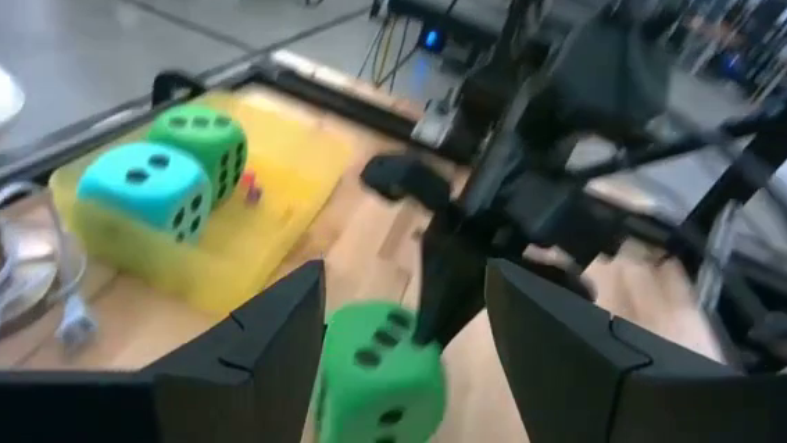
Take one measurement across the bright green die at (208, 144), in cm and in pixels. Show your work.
Physical size ≈ 9.6 cm
Opposite edges: (170, 108), (240, 176)
Size in the image = √((240 - 170)² + (176 - 108)²) = 98 px
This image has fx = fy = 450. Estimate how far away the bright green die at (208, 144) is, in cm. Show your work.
Distance from the camera = focal length · physical size / size in the image = 450 · 9.6 / 98 = 44.1 cm
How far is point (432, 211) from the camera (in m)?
0.286
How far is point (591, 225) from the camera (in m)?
0.244
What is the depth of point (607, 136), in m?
0.257
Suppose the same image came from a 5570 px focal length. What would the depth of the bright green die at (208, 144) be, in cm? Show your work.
Distance from the camera = focal length · physical size / size in the image = 5570 · 9.6 / 98 = 545.6 cm
